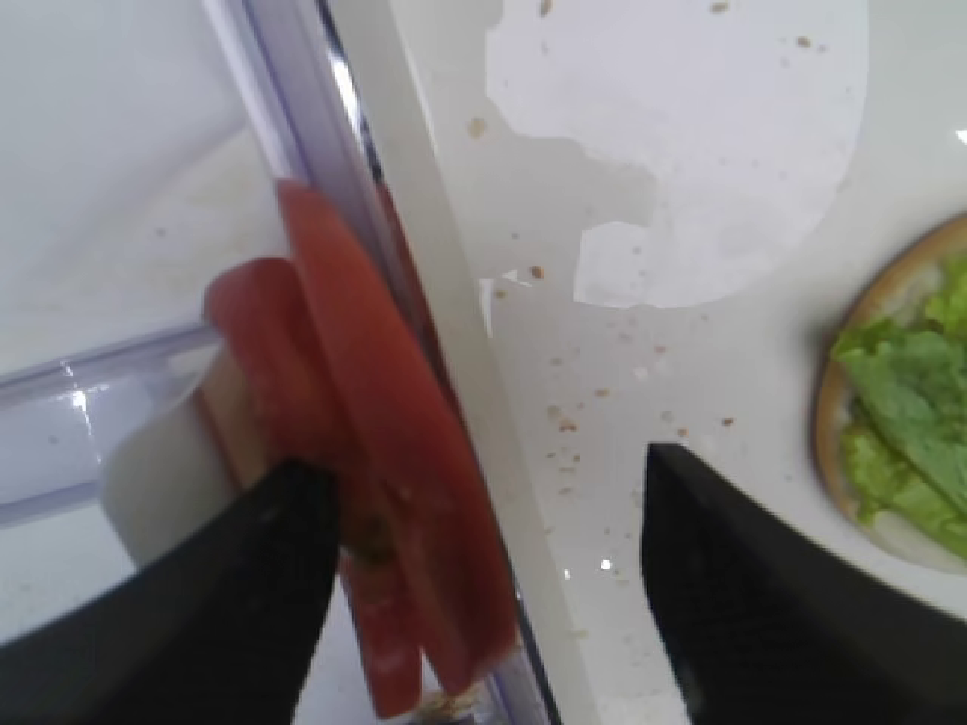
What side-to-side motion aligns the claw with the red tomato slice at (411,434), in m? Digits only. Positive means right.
-0.011
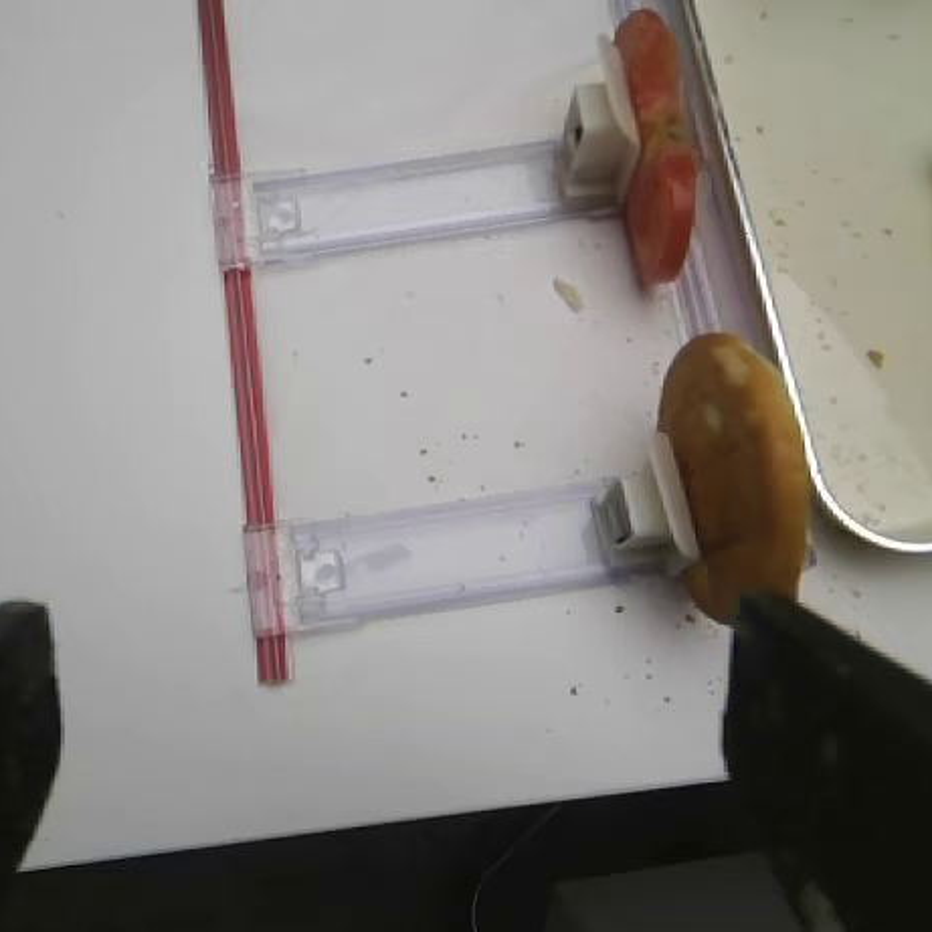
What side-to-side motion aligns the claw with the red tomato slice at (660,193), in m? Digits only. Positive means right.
0.092
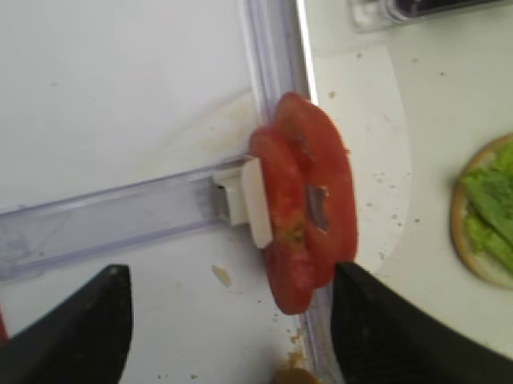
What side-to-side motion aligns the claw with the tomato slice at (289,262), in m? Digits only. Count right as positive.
0.026
